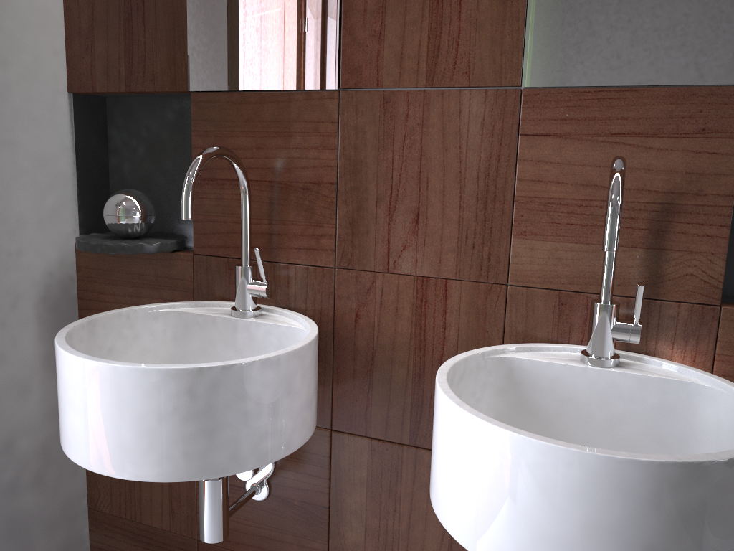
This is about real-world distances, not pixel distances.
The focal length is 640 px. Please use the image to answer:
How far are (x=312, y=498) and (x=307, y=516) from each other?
0.14ft

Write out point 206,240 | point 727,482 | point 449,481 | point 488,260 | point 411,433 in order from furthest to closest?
point 206,240
point 411,433
point 488,260
point 449,481
point 727,482

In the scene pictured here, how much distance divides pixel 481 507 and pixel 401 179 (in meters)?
0.58

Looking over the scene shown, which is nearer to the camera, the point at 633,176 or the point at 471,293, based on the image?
the point at 633,176

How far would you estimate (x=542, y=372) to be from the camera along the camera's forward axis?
3.21ft

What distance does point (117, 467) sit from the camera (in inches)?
34.9

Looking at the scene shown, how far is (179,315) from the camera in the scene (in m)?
1.22

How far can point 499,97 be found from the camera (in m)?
1.02

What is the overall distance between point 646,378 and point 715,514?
30cm

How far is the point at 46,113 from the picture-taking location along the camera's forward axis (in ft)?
4.26

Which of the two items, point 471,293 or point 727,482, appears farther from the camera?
point 471,293

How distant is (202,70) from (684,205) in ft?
2.87

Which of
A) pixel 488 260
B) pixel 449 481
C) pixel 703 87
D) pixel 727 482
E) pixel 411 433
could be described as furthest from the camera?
pixel 411 433

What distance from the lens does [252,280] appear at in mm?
1178

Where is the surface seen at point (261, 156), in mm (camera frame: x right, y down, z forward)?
(-199, -224, 1195)

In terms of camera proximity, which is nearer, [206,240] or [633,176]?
[633,176]

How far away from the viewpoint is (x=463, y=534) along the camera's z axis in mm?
753

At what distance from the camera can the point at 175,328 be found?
4.02 ft

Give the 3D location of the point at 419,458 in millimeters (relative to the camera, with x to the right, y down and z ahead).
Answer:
(97, 335, 1169)

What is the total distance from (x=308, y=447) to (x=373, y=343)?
0.26 meters

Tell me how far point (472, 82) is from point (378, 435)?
652 millimetres

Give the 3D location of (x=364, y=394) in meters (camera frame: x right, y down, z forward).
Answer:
(0.00, 0.22, 1.19)

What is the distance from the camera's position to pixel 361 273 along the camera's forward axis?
1155 mm
